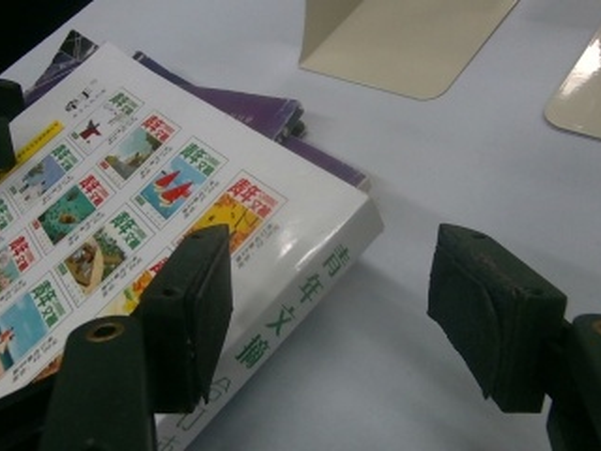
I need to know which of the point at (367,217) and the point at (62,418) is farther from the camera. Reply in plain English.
My answer is the point at (367,217).
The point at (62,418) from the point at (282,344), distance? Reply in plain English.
Somewhere around 100 millimetres.
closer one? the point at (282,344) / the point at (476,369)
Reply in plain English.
Should be the point at (476,369).
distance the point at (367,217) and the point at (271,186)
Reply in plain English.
The distance is about 33 millimetres.
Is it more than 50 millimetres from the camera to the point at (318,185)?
yes
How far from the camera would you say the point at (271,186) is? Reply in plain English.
Maybe 132 millimetres.
